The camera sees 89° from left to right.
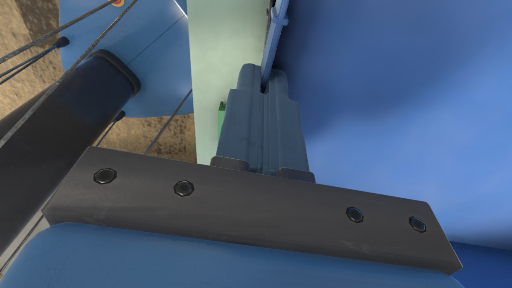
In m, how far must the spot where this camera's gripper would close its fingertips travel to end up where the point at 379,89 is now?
0.07

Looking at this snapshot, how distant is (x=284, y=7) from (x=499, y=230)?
11.29 inches

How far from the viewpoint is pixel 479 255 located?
247 millimetres

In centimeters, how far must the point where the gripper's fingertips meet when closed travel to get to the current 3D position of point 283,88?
2.6

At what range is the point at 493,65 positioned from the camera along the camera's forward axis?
147mm

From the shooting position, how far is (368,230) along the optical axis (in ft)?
0.21

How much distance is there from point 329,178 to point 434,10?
123 millimetres

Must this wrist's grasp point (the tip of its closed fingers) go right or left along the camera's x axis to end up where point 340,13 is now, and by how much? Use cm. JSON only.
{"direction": "right", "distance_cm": 4.1}

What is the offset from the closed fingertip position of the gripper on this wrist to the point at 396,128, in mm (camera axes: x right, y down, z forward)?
(92, 22, 24)

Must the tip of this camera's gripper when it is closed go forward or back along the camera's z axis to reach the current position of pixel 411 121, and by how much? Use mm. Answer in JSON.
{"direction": "forward", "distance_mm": 20}

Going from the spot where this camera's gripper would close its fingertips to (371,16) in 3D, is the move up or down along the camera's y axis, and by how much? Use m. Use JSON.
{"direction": "up", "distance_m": 0.033}

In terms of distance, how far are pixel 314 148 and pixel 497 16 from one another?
0.12 metres

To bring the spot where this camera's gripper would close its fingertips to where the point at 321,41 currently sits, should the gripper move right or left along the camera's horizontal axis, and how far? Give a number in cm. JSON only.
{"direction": "right", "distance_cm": 3.3}

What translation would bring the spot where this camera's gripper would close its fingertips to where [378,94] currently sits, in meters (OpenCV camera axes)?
(0.073, 0.002, 0.009)

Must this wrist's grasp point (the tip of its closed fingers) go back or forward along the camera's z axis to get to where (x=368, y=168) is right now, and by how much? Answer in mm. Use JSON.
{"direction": "forward", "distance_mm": 47}

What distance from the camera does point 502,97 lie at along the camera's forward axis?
159mm

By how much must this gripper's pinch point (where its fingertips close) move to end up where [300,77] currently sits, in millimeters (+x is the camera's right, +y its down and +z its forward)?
(24, -7, 3)

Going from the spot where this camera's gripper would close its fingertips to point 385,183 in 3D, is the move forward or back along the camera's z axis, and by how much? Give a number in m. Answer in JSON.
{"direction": "forward", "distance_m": 0.056}

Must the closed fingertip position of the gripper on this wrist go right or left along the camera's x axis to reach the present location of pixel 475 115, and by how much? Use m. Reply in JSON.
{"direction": "right", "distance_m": 0.138}

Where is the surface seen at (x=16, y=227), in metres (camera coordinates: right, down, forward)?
(-0.417, 0.145, 0.455)
